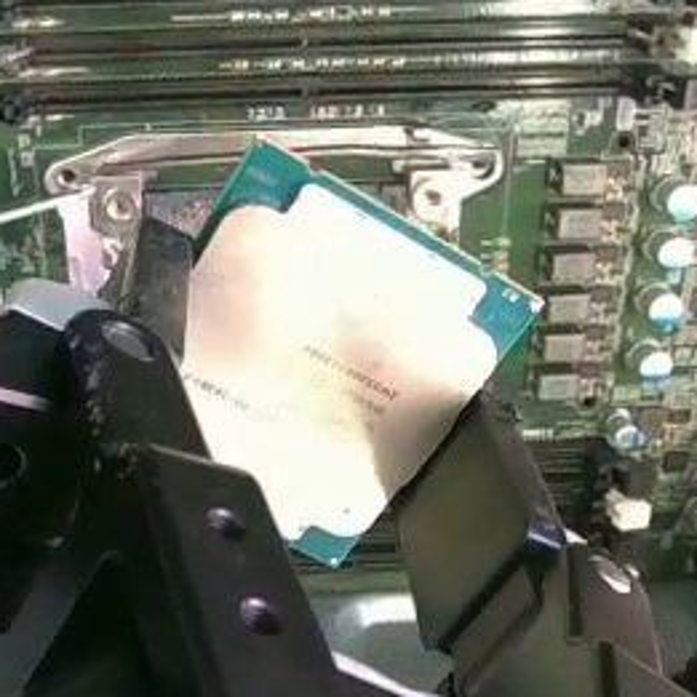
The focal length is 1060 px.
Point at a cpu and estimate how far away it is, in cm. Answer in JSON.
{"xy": [340, 356], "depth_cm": 14.5}
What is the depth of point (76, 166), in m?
0.241
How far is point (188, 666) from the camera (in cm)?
7.3
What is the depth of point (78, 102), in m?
0.232
